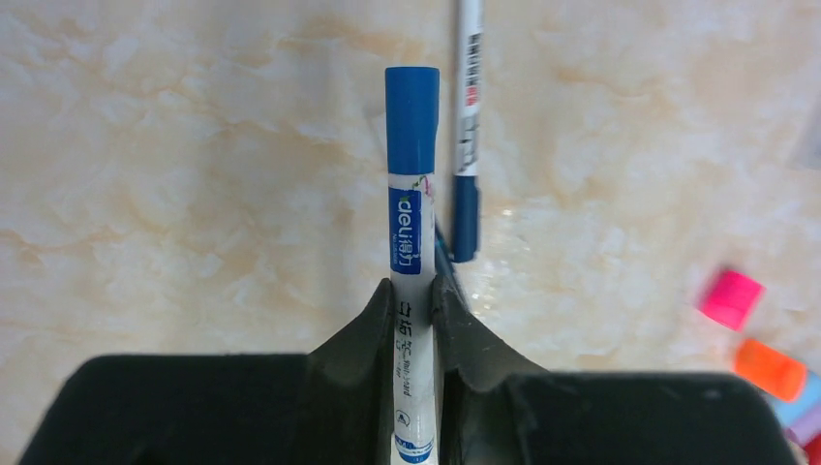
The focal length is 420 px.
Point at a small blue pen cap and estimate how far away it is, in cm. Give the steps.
Location: (411, 81)
Endpoints: (412, 67), (412, 173)
Apparent span = 173 - 67 = 106 px
Actual span ≈ 3.0 cm
Depth = focal length · actual span / apparent span = 420 · 3.0 / 106 = 11.9 cm
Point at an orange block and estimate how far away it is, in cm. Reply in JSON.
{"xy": [768, 368], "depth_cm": 25.2}
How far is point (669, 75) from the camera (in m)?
0.215
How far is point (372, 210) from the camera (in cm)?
19.7
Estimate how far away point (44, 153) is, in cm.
16.3
